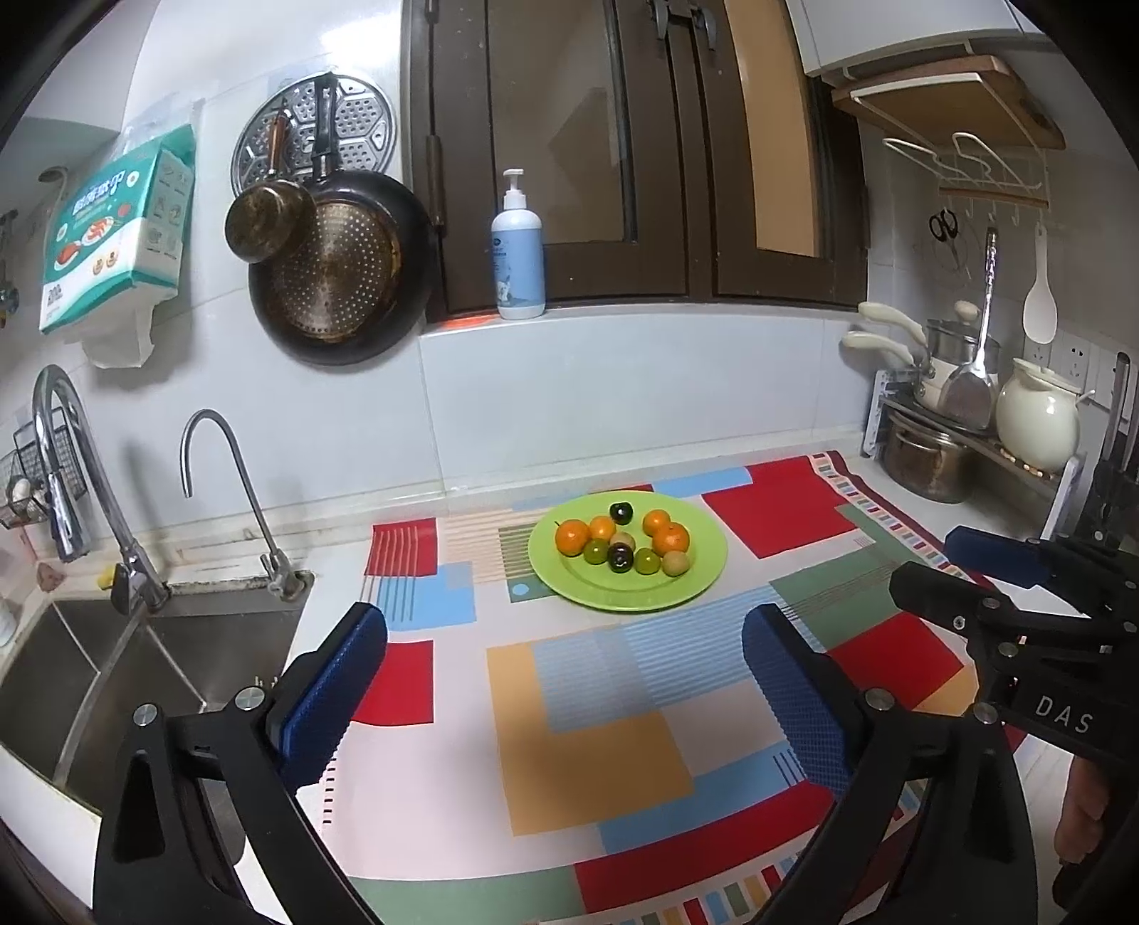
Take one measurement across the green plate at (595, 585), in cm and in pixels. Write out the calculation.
Real size ~ 21.6 cm
Opposite edges: (528, 551), (727, 551)
Apparent size = 727 - 528 = 199 px
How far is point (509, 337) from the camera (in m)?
0.49
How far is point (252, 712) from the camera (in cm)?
5.9
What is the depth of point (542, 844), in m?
0.21
